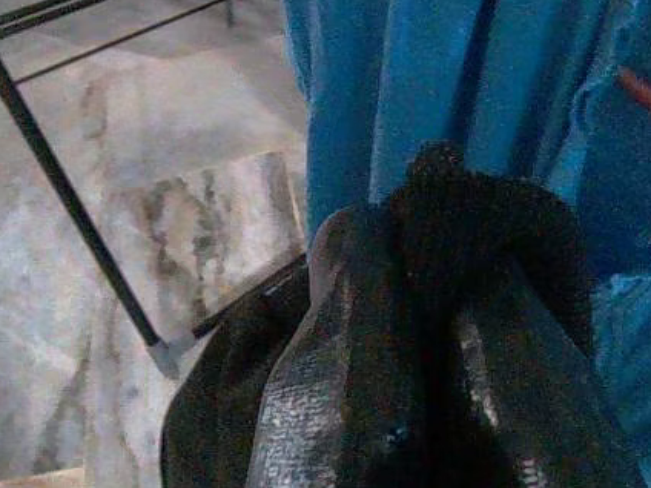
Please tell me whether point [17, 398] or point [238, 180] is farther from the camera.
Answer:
point [238, 180]
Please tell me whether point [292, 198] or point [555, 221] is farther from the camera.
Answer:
point [292, 198]
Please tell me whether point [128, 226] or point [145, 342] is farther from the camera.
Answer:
point [128, 226]
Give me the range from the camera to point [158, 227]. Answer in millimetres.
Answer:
968 mm
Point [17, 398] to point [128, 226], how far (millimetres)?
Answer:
279 mm
